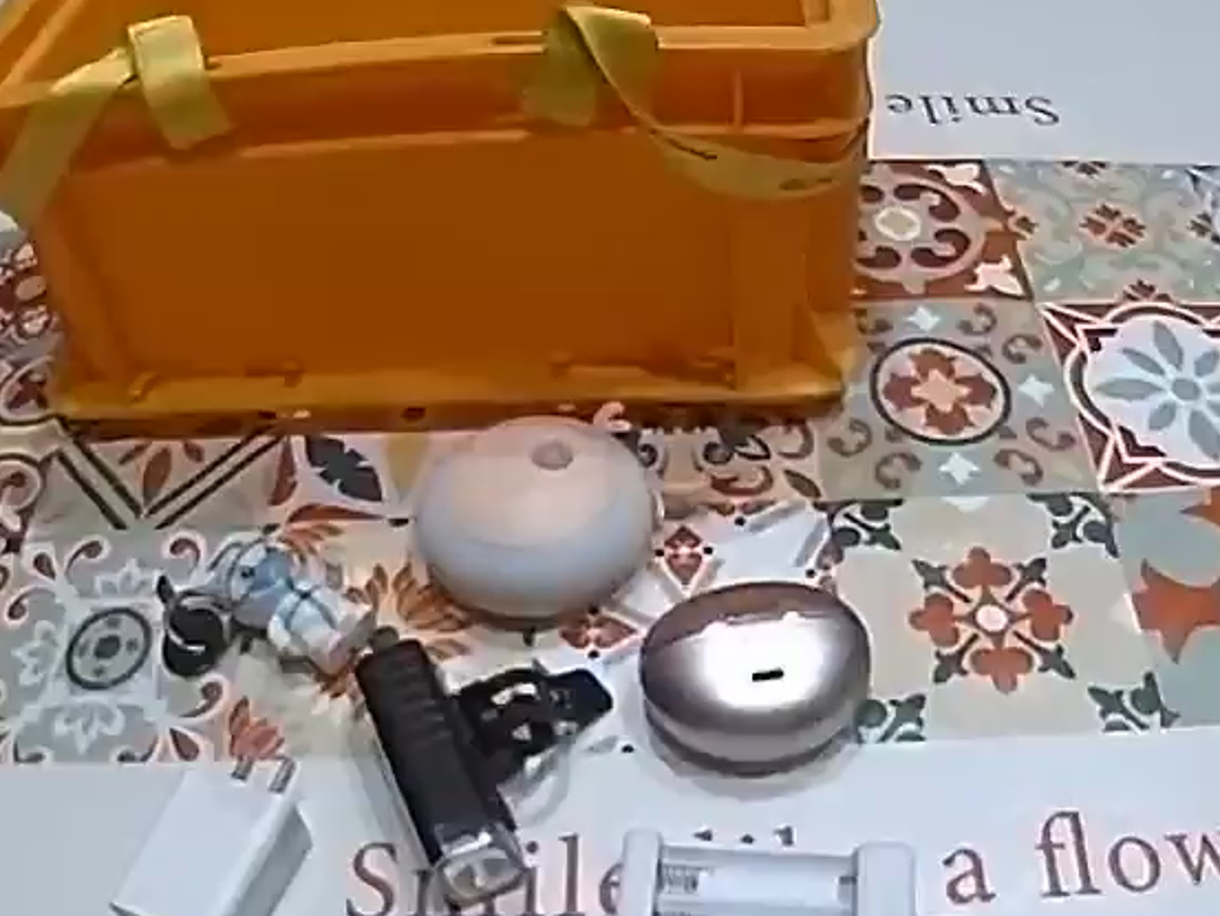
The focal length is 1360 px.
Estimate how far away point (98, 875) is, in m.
0.366
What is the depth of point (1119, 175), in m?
0.552
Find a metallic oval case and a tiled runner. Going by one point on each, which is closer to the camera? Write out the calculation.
Metallic oval case: at (760, 674), depth ≈ 36.3 cm
Tiled runner: at (1174, 444), depth ≈ 44.6 cm
Comparison: 36.3 < 44.6
Closer: metallic oval case
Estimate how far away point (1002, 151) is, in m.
0.568
